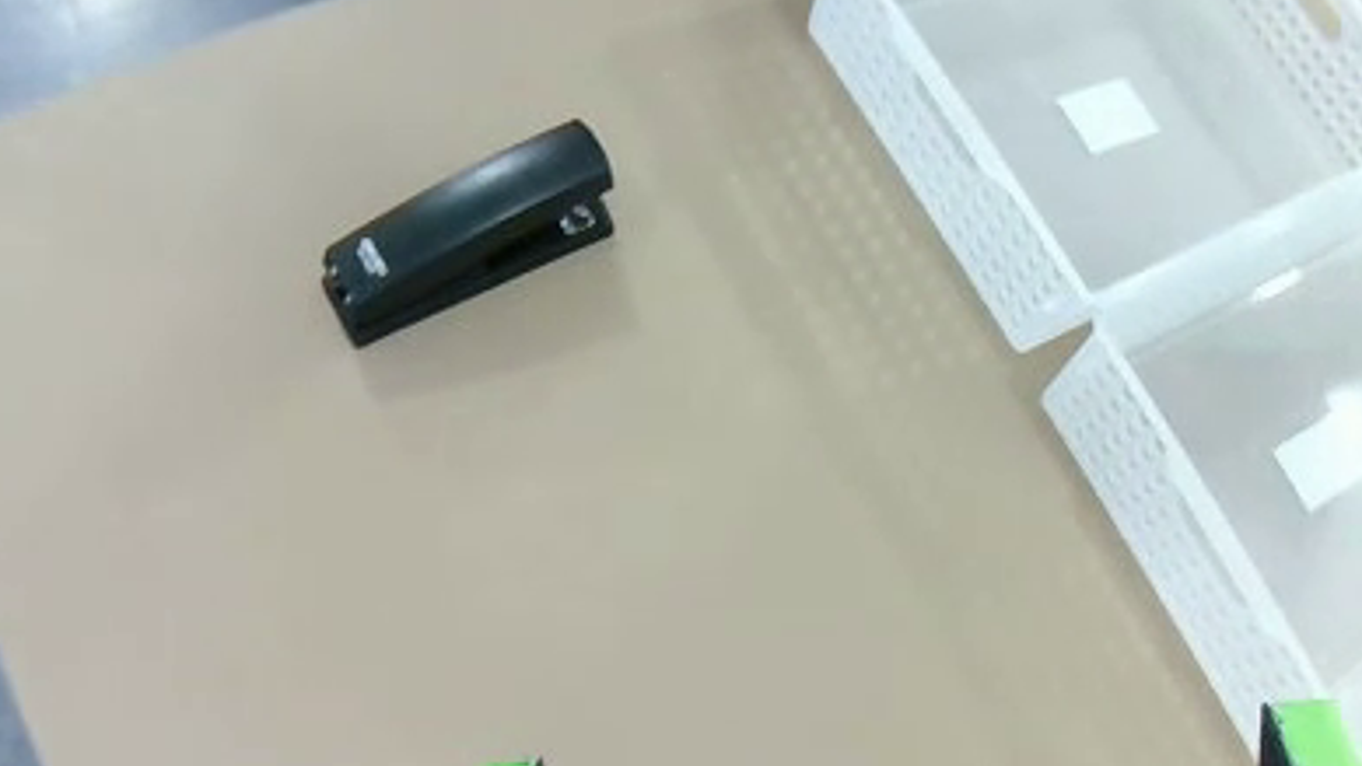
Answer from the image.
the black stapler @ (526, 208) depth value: 468 millimetres
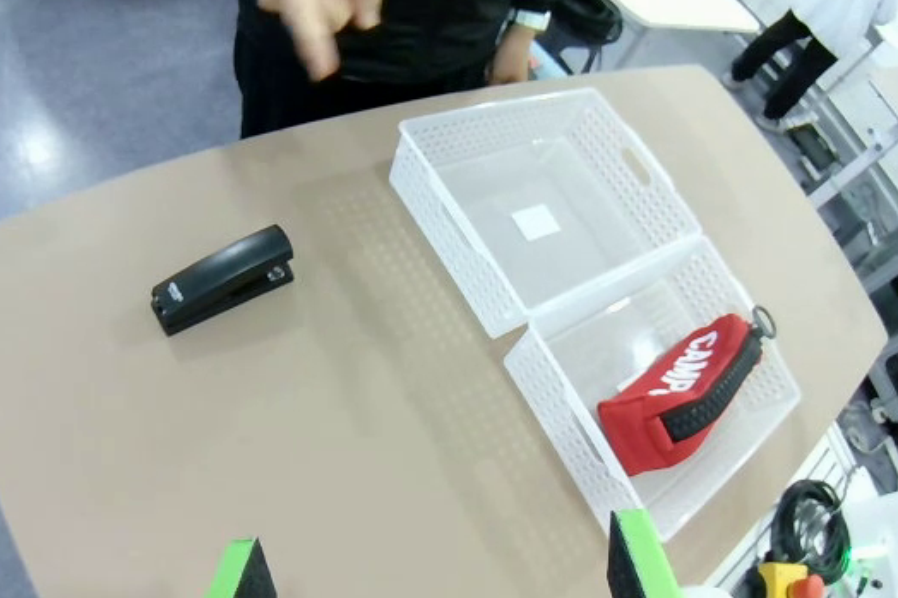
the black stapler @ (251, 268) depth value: 468 millimetres
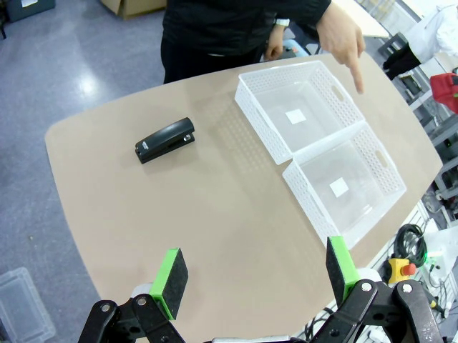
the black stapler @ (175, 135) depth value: 467 millimetres
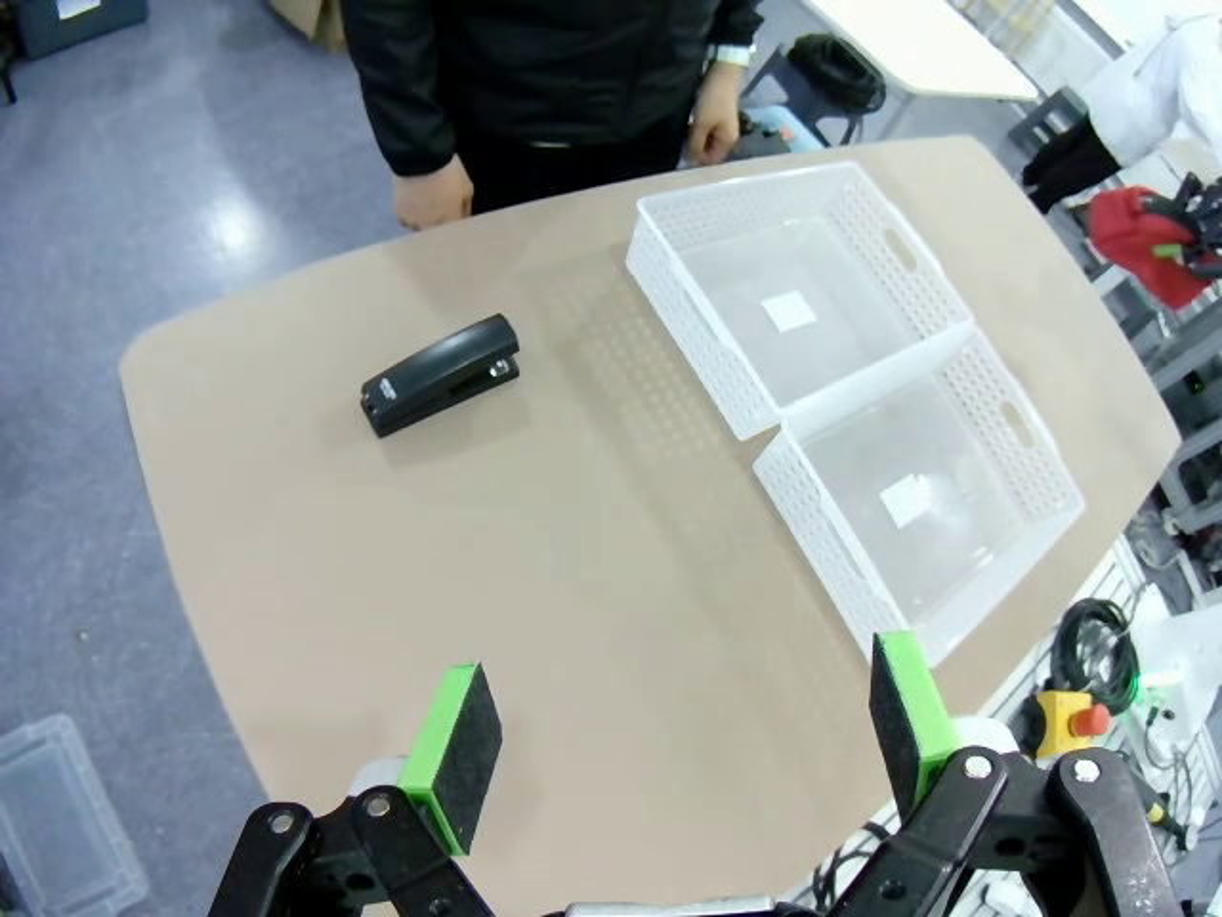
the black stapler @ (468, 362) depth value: 467 millimetres
